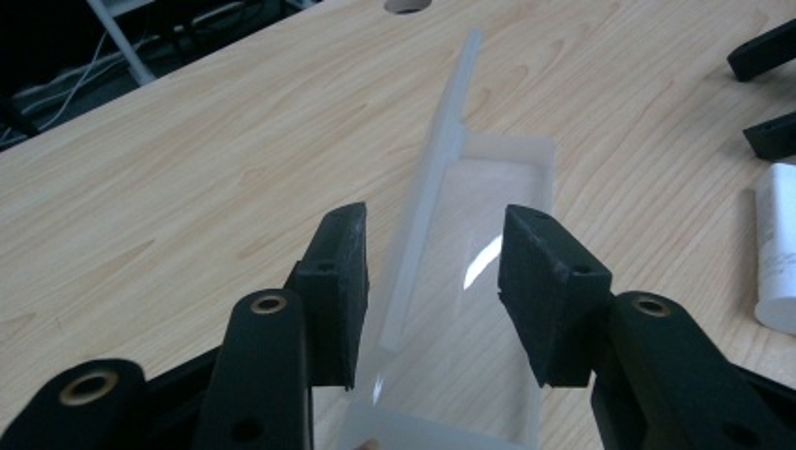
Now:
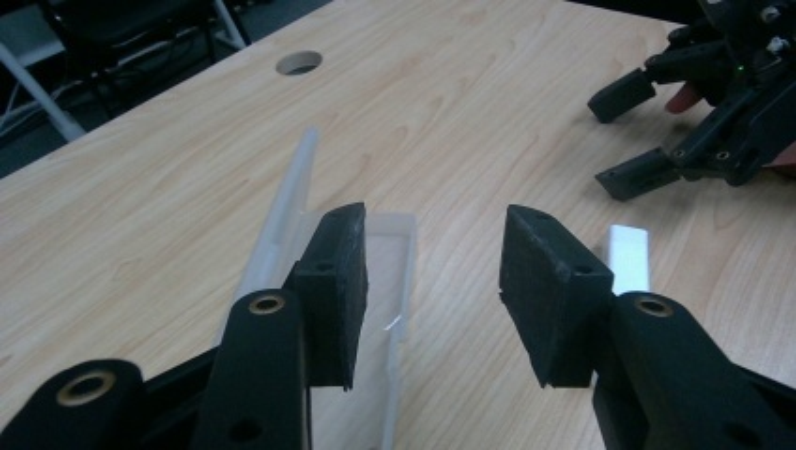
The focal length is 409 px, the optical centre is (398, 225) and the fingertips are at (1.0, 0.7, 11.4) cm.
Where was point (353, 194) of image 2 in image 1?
[475, 124]
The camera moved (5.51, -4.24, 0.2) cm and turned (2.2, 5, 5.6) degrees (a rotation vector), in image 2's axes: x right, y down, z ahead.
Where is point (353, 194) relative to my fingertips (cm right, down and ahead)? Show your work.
Same point in image 1: (475, 124)
Lens distortion: small
Without the rotation = (475, 124) rotated by (-2.2, -5, -5.6) degrees = (429, 136)
Shift in x = 429 - 353 = 76 px
Pixels from centre = 429 - 398 = 31 px
Depth = (focal length × move right - pixels from centre × move ahead) / shift = (409 × 5.51 - 31 × 0.2) / 76 = (2253.59 - 6.2) / 76 = 2247.39 / 76 = 29.6 cm
Right of the camera = (x - centre x) × depth / focal length = (353 - 398) × 29.6 / 409 = -3.3 cm
Down from the camera = (y - centre y) × depth / focal length = (194 - 225) × 29.6 / 409 = -2.2 cm
From the fingertips = (right, down, depth) - fingertips = (-3.3, -2.2, 29.6) - (1.0, 0.7, 11.4) = (-4.3, -2.9, 18.2) cm
If I closed now, would that point be between the fingertips? no
